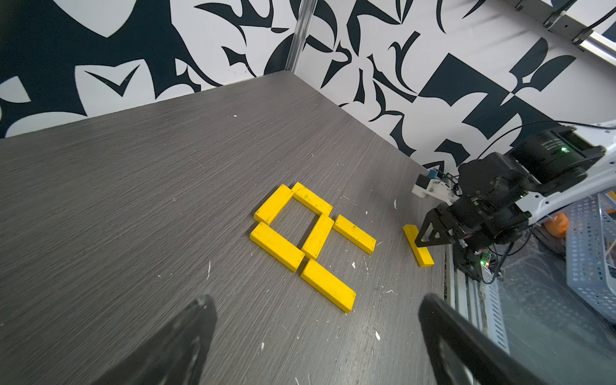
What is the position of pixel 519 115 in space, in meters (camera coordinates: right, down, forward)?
(0.618, -0.196, 0.641)

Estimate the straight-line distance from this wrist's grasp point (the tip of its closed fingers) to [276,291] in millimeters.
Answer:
244

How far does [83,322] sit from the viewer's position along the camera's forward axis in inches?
8.71

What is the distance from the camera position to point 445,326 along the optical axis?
7.9cm

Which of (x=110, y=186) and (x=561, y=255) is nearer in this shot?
(x=110, y=186)

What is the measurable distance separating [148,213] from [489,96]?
893 millimetres

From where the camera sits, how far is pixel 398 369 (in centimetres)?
31.2

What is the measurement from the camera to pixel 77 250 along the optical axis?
25.5 cm

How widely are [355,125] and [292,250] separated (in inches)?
21.42

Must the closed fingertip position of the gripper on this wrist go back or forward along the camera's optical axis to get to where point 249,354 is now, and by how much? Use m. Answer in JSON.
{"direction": "forward", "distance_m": 0.162}

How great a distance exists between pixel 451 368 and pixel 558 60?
839 mm

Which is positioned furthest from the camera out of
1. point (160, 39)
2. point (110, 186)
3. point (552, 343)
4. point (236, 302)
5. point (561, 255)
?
point (561, 255)

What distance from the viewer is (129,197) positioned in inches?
12.43

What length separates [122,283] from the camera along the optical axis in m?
0.25

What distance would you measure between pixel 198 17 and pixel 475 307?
813 millimetres

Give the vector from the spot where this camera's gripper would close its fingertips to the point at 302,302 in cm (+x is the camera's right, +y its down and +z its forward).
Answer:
(-1.6, 11.2, 22.3)

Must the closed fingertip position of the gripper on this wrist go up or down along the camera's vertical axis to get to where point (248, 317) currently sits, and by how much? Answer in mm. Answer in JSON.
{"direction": "down", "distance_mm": 110}

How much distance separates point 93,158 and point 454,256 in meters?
0.72

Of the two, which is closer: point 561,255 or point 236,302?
point 236,302

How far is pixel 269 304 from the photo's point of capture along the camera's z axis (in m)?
0.30

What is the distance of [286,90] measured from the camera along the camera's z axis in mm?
735

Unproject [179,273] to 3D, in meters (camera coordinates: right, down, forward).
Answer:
(-0.175, 0.107, 0.280)

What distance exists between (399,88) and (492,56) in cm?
25.1

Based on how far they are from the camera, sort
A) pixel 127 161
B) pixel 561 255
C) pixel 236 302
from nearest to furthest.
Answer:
pixel 236 302 → pixel 127 161 → pixel 561 255

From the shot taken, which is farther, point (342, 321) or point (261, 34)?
point (261, 34)

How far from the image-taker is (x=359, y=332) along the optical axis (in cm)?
32.4

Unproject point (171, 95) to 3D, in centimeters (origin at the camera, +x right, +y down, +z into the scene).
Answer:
(-32.5, -19.4, 49.4)
